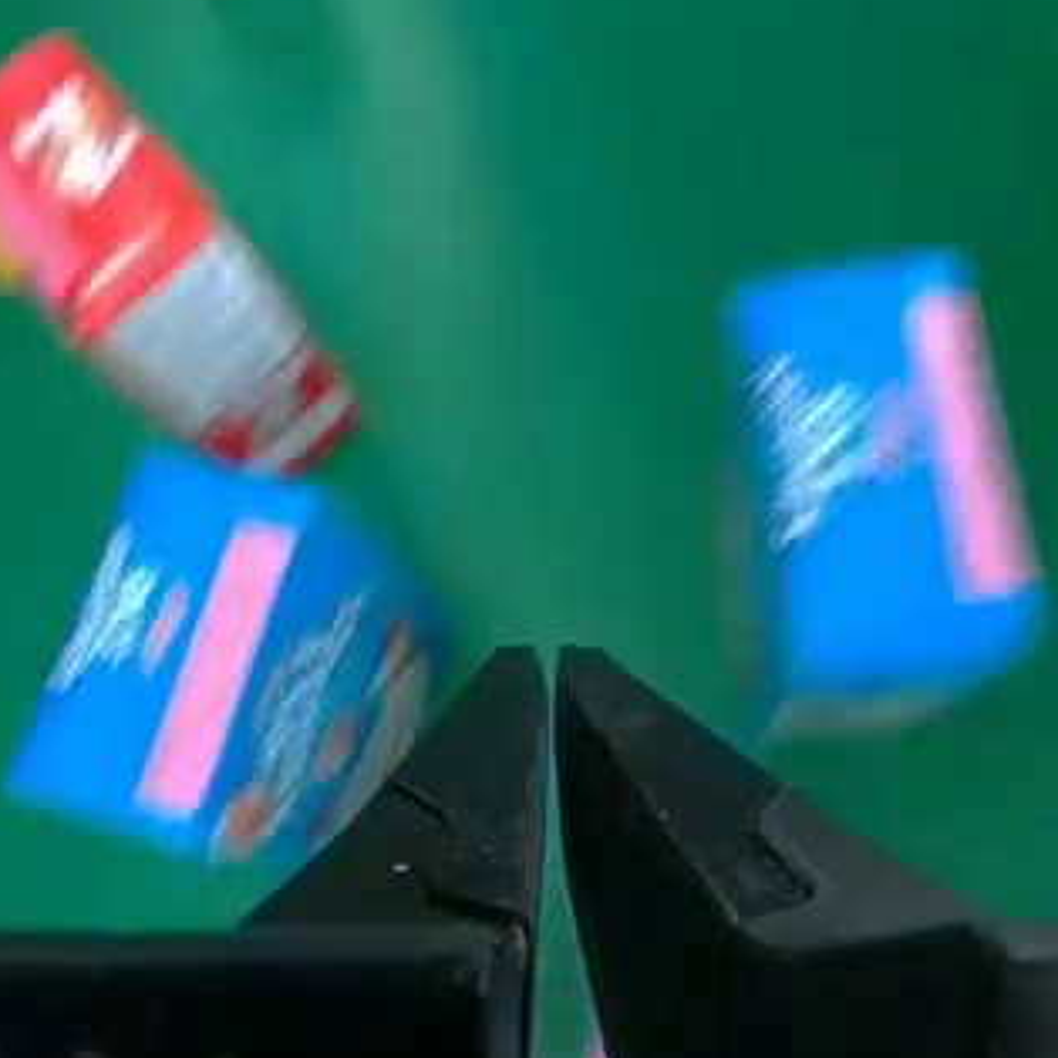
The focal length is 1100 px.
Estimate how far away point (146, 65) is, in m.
0.414
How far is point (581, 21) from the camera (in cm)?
37.7
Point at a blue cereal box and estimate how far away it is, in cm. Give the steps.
Pixel: (240, 678)
Edges: (175, 851), (316, 490)
Span in pixels = √((316 - 175)² + (851 - 490)²) = 388 px
Actual span ≈ 7.1 cm
Depth = focal length · actual span / span in pixels = 1100 · 7.1 / 388 = 20.1 cm
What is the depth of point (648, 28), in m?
0.370
